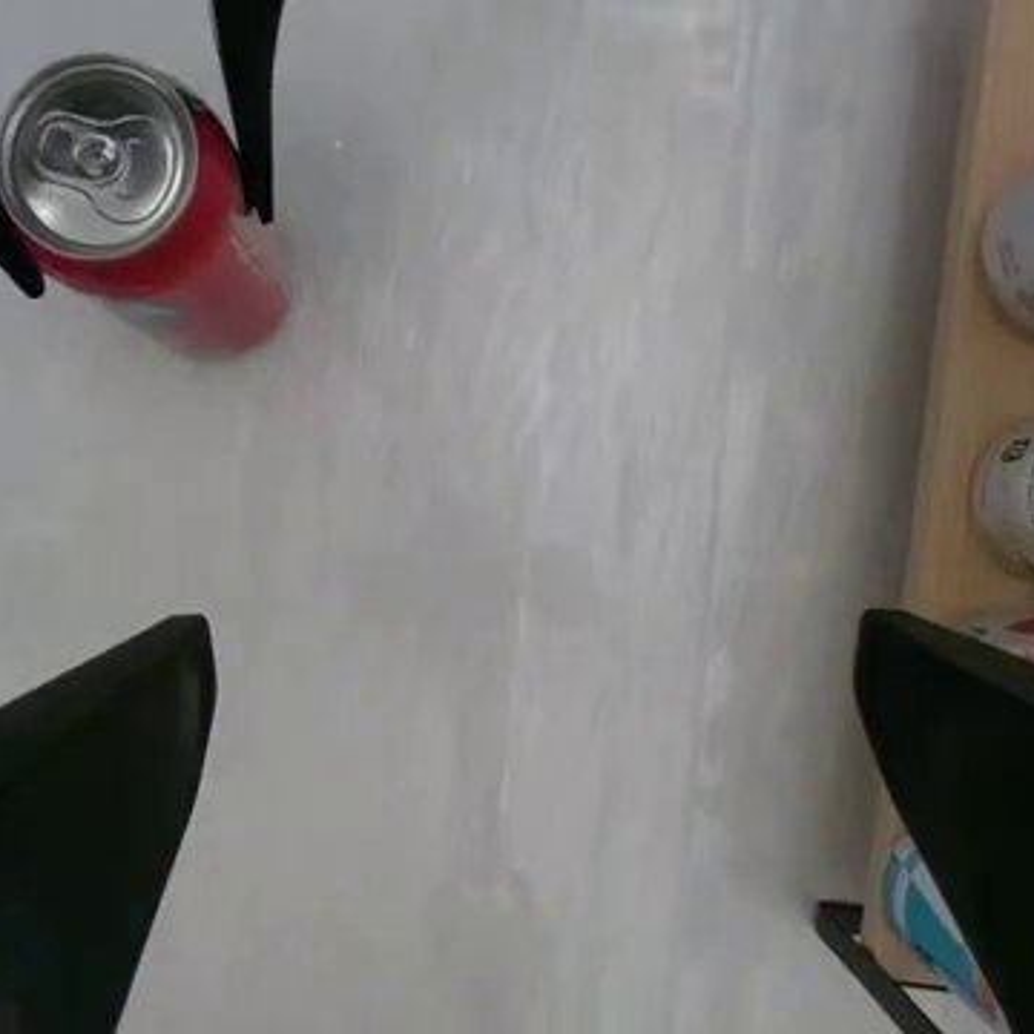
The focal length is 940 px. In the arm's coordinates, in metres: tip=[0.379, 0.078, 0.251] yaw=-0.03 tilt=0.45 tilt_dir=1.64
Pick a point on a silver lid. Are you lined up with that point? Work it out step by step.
Silver lid: pixel (96, 133)
Spot straight below the gripper: (507, 622)
Gap right in the image ~ -0.109 m
Gap up in the image ~ 0.128 m
Image right, in the arm's axes = (cos(yaw), sin(yaw)) = (cos(-0.03), sin(-0.03)) = (1.000, -0.030)
Image up, in the arm's axes = (-sin(yaw), cos(yaw)) = (0.030, 1.000)
Move = gap right * image right + gap up * image up = -0.109 * (1.000, -0.030) + 0.128 * (0.030, 1.000) = (-0.105, 0.131) m
Target = tip + move = (0.379, 0.078) + (-0.105, 0.131) = (0.274, 0.209) m
Length of the move = sqrt((-0.105)**2 + 0.131**2) = 0.168 m
Lined up (within 0.02 m)? 0.168 >= 0.02, so no
